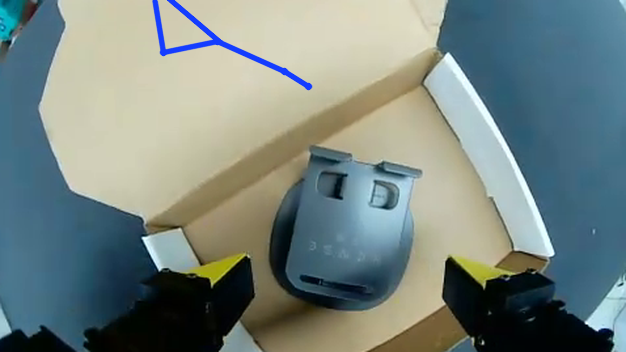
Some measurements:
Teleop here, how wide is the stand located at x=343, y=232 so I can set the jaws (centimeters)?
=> Roughly 8.1 cm.
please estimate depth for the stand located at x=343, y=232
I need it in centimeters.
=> Roughly 13.9 cm.
